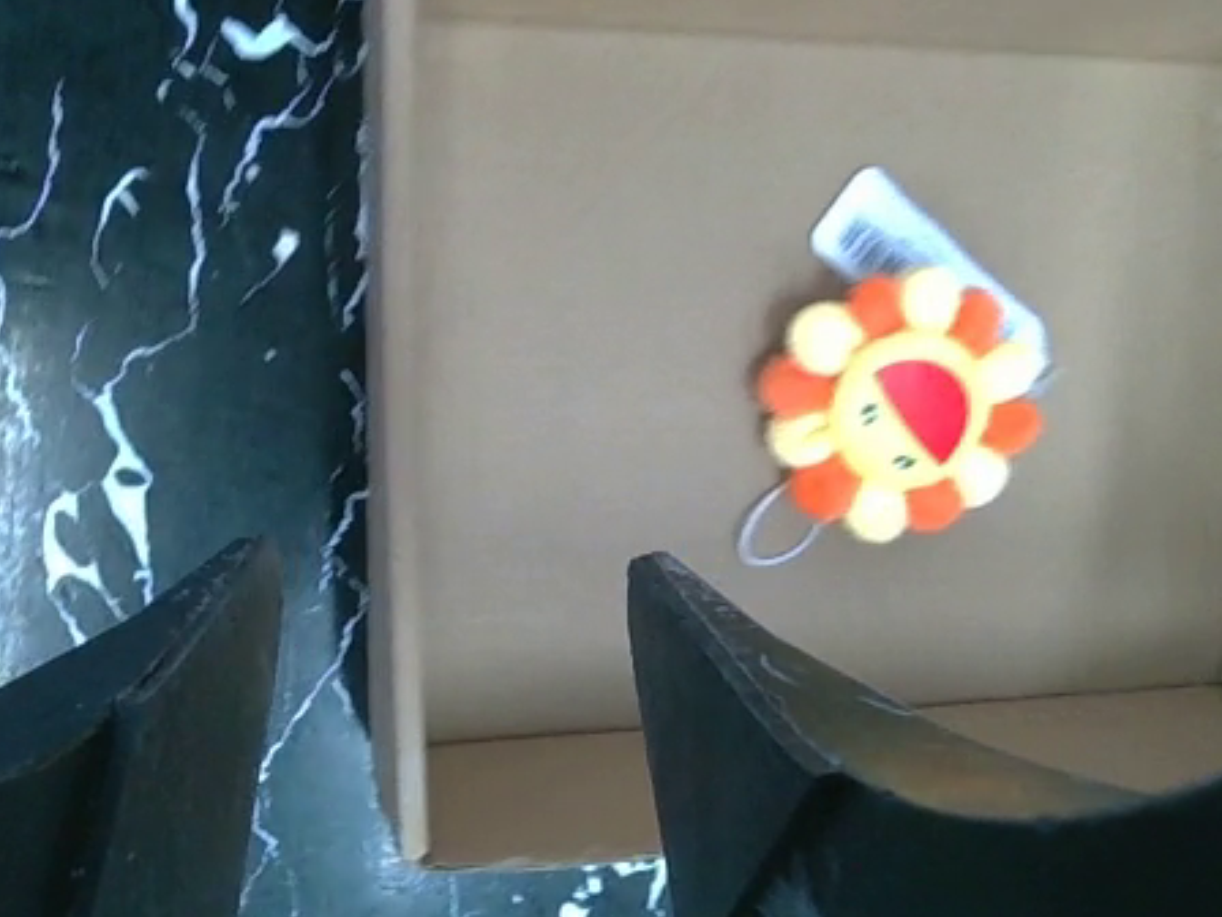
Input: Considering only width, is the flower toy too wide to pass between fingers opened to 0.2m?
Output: No
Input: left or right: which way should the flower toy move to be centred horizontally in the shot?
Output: Left
